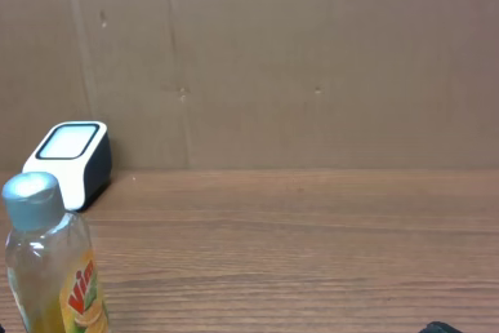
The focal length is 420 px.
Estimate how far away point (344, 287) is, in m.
0.38
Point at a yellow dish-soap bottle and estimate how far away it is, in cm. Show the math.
Pixel: (50, 265)
Endpoints: (16, 301), (96, 279)
Apparent span = sqrt((96 - 16)**2 + (301 - 279)**2) = 83 px
Actual span ~ 4.9 cm
Depth = focal length * actual span / apparent span = 420 * 4.9 / 83 = 24.8 cm
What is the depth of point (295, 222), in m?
0.49
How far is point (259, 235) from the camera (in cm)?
47.0
